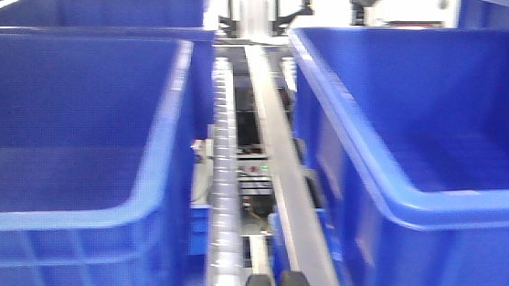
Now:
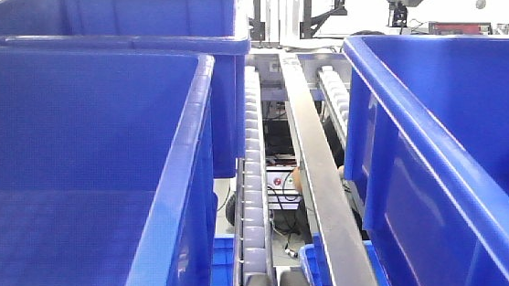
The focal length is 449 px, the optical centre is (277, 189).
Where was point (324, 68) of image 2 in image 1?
[285, 58]
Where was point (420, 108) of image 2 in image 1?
[328, 72]
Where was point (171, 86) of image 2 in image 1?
[158, 64]
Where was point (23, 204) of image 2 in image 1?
[43, 157]
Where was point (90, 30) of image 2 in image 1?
[81, 25]
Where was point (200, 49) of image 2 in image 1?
[178, 36]
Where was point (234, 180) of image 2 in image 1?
[208, 143]
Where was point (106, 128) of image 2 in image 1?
[108, 97]
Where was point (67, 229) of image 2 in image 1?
[80, 173]
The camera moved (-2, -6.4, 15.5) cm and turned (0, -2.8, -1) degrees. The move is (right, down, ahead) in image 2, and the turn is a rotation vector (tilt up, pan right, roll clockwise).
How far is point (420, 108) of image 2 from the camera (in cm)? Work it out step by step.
In image 1: (328, 72)
Lens distortion: small
Corrected for the turn = (328, 72) rotated by (0, 2.8, 1) degrees = (352, 72)
Parallax in x = 352 − 420 = -68 px
Pixels from centre = 352 − 277 = 75 px
Depth = (focal length × move right − pixels from centre × move ahead) ÷ parallax = (449 × (-2) − 75 × 15.5) ÷ (-68) = (-898 − 1162.5) ÷ (-68) = -2060.5 ÷ (-68) = 30.3 cm
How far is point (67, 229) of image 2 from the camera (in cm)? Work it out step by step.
In image 1: (80, 173)
Lens distortion: small
Corrected for the turn = (80, 173) rotated by (0, 2.8, 1) degrees = (106, 170)
Parallax in y = 170 − 229 = -59 px
Pixels from centre = 170 − 189 = -19 px
Depth = (focal length × move down − pixels from centre × move ahead) ÷ parallax = (449 × (-6.4) − (-19) × 15.5) ÷ (-59) = (-2873.6 − (-294.5)) ÷ (-59) = -2579.1 ÷ (-59) = 43.7 cm
